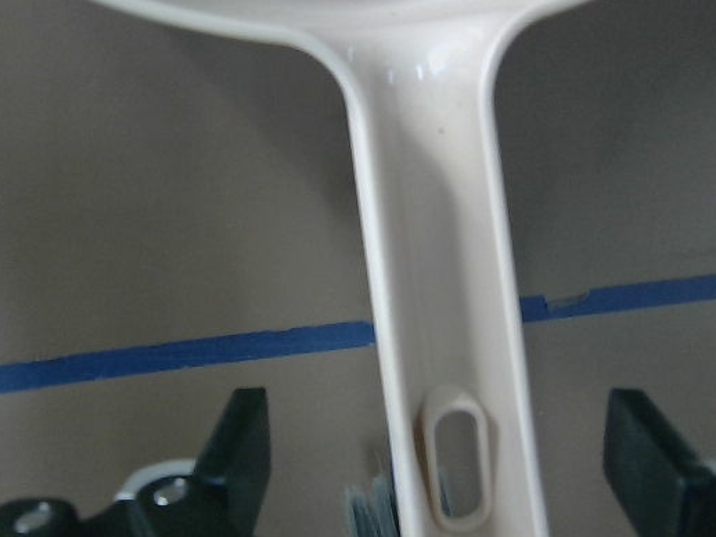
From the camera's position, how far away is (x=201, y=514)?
9.6cm

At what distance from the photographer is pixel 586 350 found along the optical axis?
8.78 inches

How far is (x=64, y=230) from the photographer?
7.66 inches

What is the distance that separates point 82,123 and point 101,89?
0.012 m

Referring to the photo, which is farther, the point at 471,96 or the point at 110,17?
the point at 110,17

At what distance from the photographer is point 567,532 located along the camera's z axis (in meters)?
0.238

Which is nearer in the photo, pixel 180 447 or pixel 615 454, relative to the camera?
pixel 615 454

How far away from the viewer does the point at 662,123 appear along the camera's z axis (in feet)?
0.684

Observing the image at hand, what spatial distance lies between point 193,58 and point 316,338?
0.307ft

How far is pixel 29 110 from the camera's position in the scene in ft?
0.609

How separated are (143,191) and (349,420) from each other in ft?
0.326

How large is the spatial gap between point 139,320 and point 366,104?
0.109 meters

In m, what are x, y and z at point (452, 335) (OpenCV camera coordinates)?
(0.022, 0.016, 0.149)

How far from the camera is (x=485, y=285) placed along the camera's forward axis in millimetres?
145

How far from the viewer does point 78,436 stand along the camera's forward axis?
0.210 metres

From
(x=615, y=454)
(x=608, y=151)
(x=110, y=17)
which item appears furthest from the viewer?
(x=608, y=151)

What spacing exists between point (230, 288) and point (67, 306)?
49 mm

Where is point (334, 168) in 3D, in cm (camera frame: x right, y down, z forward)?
(-0.7, -3.1, 19.9)

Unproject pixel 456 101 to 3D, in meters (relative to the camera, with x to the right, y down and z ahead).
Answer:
(0.022, -0.037, 0.141)

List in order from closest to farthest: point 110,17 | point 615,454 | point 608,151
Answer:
point 615,454, point 110,17, point 608,151

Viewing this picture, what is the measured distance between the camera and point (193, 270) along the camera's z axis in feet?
0.662

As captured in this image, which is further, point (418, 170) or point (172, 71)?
point (172, 71)
